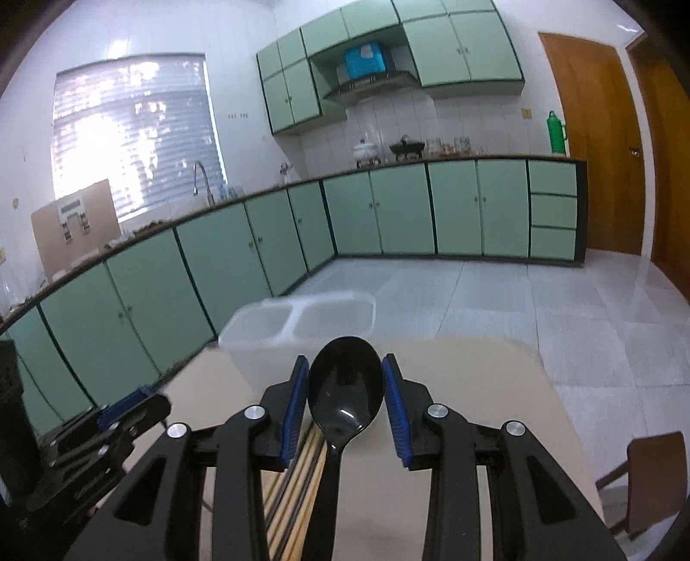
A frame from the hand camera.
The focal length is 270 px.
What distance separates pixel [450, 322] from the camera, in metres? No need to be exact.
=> Estimated at 1.22 m.
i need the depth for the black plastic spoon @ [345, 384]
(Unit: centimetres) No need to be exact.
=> Depth: 11 cm.
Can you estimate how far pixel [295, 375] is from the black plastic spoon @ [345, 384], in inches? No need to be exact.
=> That's roughly 1 in.
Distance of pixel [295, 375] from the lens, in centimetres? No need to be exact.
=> It's roughly 11 cm from the lens.
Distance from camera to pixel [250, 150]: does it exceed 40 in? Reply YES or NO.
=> YES
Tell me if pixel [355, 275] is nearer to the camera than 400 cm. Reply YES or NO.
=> YES
